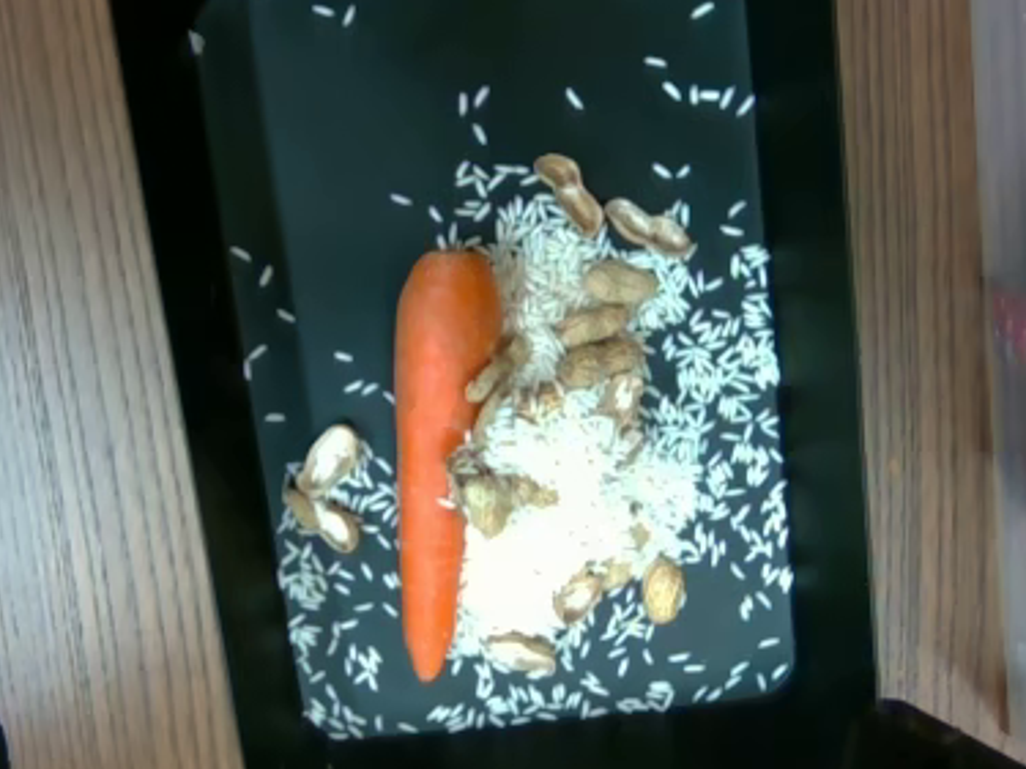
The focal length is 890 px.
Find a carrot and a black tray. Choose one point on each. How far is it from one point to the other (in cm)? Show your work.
Carrot: at (452, 307), depth ≈ 25.5 cm
Black tray: at (748, 748), depth ≈ 29.5 cm
Difference in the image plane ≈ 17.3 cm
Depth difference = 29.5 − 25.5 = 4.0 cm
Total distance = √(difference in the image plane² + depth difference²) = √(17.3² + 4.0²) = 17.8 cm
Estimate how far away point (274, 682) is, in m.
0.300
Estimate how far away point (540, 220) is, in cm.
27.2
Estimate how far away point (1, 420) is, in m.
0.296
